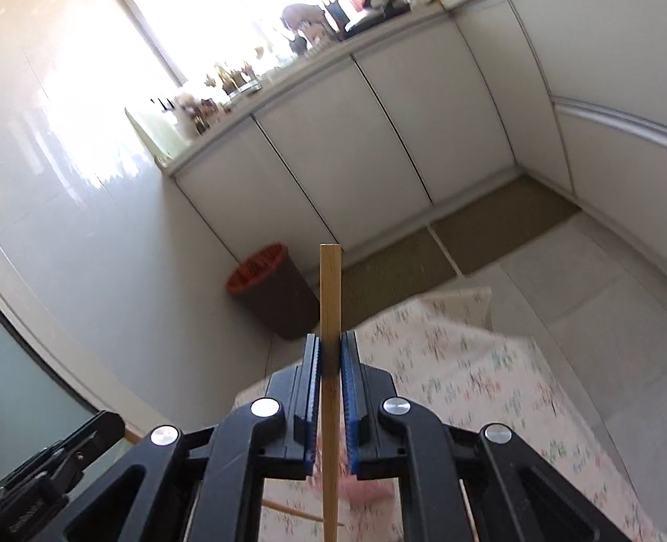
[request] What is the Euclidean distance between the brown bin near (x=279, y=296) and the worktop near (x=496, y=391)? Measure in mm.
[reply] 823
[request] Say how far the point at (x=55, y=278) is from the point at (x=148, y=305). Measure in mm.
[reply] 289
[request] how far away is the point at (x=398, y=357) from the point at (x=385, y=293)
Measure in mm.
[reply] 602
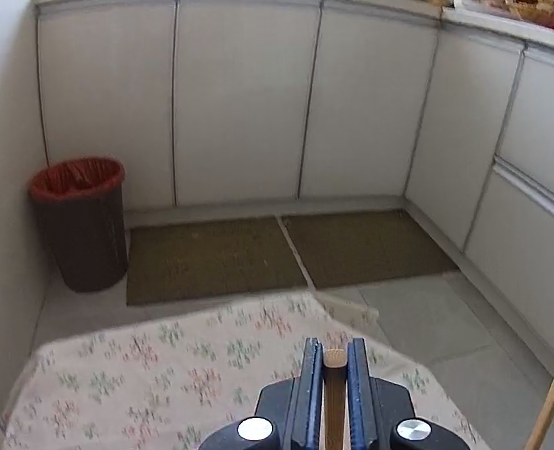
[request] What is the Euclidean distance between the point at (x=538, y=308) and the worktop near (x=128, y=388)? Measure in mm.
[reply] 906
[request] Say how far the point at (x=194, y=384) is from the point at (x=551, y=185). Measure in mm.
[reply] 846
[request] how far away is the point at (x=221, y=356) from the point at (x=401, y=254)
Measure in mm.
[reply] 876
